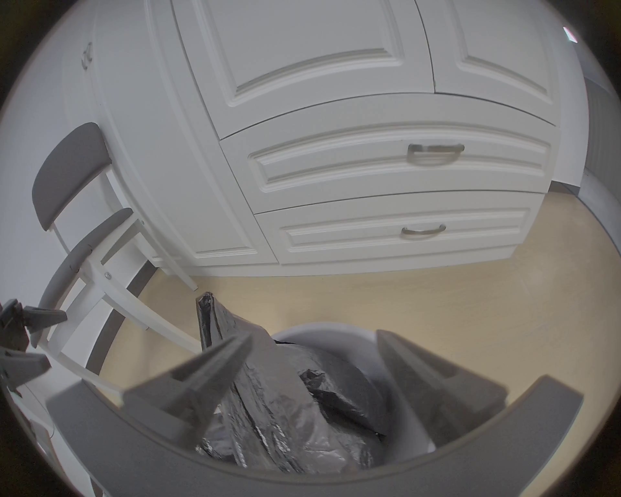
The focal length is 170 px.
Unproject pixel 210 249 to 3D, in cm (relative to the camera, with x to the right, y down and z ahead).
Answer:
(-34.8, 0.4, 52.3)

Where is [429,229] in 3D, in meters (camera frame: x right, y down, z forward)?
(0.281, -0.045, 0.347)

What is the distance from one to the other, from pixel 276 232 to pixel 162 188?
1.207 feet

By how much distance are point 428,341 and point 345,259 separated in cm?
29.9

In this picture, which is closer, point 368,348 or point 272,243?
point 368,348

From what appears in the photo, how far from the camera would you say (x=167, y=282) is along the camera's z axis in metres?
0.735

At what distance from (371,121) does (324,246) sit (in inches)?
11.83

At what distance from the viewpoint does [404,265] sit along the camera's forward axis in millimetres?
453

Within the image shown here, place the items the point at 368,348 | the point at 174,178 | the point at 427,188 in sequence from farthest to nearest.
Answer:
the point at 174,178 → the point at 427,188 → the point at 368,348

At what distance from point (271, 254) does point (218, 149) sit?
1.018 feet

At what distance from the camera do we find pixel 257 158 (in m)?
0.294

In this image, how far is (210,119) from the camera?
242 millimetres

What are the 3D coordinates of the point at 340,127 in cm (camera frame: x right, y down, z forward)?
(4.8, -20.1, 23.8)

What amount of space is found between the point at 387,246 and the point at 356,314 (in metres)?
0.193

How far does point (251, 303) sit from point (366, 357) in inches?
17.32

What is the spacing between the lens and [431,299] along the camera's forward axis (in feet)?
1.250

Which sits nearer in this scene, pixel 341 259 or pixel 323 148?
pixel 323 148

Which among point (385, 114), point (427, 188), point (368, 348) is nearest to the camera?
point (368, 348)

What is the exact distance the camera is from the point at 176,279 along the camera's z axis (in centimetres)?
73.2

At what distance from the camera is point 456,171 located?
0.791 ft

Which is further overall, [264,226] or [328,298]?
[328,298]

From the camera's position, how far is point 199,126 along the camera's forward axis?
9.86 inches

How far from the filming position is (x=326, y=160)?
28.2 centimetres
